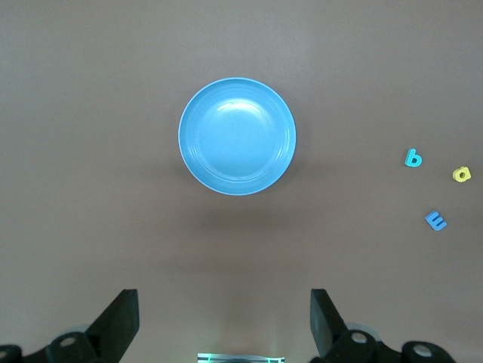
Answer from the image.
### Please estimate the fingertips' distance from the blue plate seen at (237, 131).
About 0.375 metres.

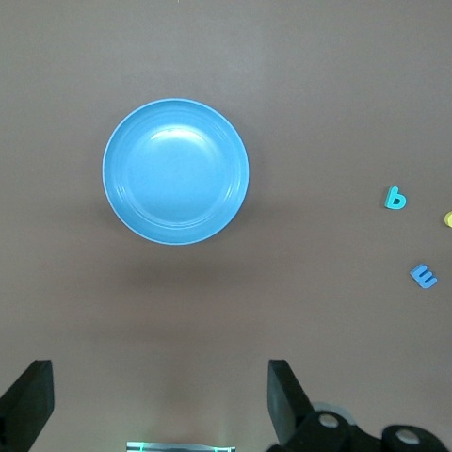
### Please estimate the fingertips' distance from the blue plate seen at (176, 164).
About 0.375 metres.

